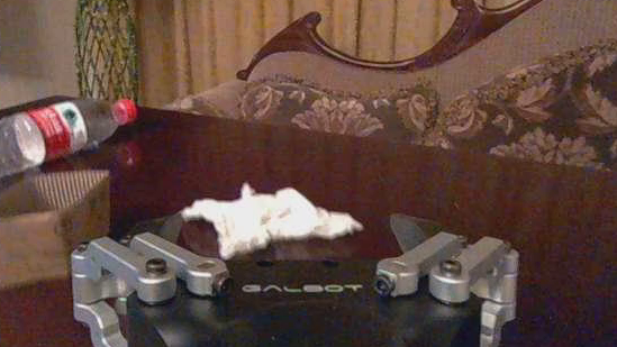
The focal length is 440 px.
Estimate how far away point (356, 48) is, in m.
2.283
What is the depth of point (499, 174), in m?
0.472
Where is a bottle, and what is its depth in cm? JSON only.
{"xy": [27, 139], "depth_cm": 49.1}
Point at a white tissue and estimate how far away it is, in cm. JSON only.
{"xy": [254, 219], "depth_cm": 35.8}
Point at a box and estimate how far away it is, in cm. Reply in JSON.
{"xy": [25, 233], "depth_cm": 29.9}
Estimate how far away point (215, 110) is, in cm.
157.4
